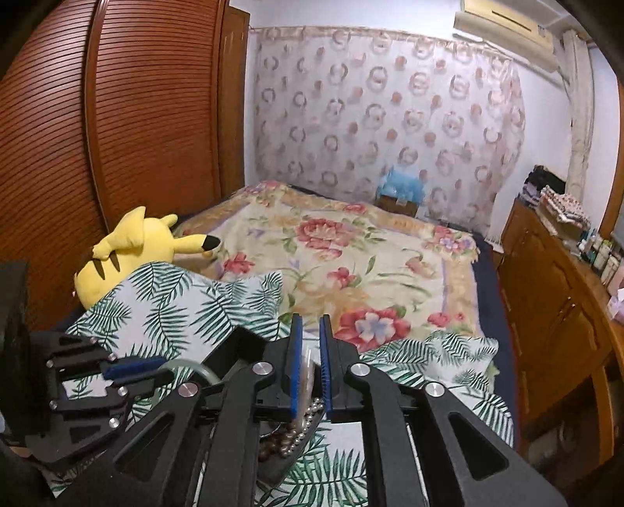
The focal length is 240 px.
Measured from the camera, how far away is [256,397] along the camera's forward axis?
67 millimetres

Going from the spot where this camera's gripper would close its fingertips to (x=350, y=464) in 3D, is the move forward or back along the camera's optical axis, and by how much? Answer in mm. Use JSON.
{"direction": "forward", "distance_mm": 50}

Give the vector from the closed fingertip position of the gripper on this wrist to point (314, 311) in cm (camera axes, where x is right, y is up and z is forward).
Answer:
(1.0, -10.5, 57.0)

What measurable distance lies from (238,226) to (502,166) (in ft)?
6.278

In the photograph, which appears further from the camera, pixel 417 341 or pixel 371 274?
pixel 371 274

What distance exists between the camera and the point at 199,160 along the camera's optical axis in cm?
108.0

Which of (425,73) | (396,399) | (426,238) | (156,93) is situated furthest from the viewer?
(425,73)

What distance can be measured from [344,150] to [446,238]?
1.140 meters

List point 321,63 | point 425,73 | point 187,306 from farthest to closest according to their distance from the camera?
point 321,63
point 425,73
point 187,306

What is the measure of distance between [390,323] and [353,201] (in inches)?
61.22

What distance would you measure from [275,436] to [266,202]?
1.208 meters

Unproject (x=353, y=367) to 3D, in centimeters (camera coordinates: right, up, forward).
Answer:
(1.5, -3.7, 7.8)

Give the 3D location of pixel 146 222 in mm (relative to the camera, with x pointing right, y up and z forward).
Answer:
(-518, 127, 620)

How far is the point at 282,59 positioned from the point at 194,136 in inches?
50.19

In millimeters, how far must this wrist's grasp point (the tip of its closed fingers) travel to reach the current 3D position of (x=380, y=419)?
77

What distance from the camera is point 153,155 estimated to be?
80.7 cm

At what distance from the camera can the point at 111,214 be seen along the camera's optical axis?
2.302 ft

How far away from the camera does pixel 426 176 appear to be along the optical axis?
1.667 meters

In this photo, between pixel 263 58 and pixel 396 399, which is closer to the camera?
pixel 396 399

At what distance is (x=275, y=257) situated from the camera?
0.910 m

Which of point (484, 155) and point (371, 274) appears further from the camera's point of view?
point (484, 155)

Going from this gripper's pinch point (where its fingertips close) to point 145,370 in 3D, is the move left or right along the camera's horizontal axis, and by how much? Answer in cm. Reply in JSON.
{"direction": "left", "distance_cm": 12.9}

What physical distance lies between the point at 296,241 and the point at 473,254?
0.882 m

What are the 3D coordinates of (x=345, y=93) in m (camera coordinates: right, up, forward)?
(0.275, 1.337, 1.541)

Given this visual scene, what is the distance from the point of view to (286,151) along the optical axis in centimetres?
200.6

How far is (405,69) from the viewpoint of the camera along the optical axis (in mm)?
1253

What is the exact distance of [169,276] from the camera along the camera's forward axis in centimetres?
38.6
